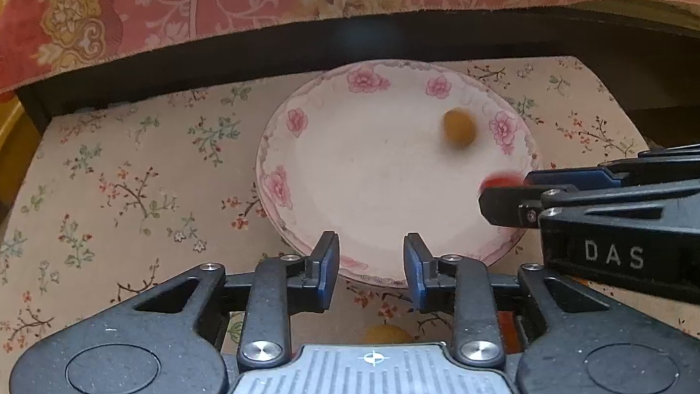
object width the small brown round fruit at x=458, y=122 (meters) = 0.024
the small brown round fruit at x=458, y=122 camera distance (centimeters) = 25.7
